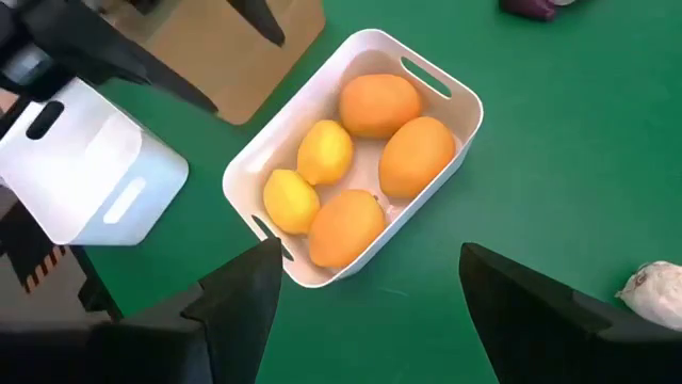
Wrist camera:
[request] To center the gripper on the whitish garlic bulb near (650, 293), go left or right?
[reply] right
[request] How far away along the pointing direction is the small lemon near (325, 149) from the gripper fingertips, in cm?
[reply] 21.1 cm
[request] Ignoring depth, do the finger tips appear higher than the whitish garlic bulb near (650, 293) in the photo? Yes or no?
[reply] yes
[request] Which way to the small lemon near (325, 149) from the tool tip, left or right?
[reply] left
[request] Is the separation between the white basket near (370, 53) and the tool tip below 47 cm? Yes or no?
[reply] yes
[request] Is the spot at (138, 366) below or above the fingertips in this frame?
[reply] below
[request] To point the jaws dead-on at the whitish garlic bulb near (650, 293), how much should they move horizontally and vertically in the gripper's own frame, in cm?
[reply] right by 20.1 cm, then down by 9.2 cm
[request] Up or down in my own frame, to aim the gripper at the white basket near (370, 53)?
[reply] up
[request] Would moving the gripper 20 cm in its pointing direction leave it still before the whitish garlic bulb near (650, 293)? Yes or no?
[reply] no
